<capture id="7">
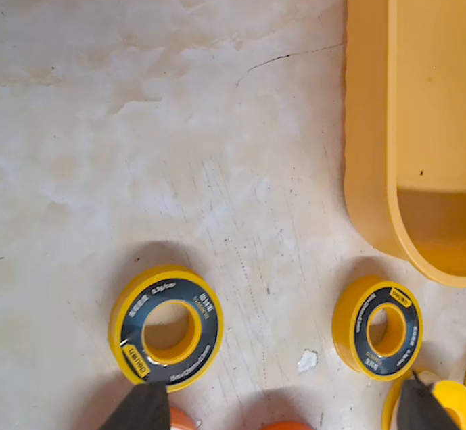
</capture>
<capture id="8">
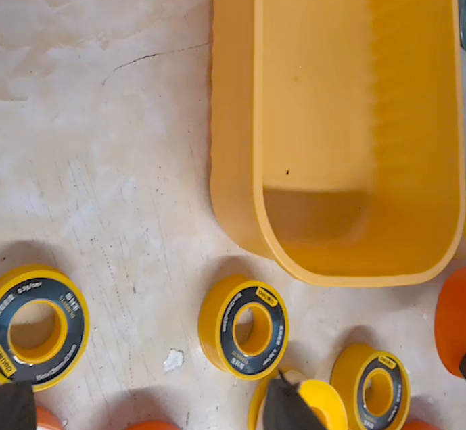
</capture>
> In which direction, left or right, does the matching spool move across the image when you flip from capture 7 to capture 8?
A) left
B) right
A)
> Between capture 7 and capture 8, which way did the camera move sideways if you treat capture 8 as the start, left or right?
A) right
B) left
B)
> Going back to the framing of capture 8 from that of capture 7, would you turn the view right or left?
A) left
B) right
B)
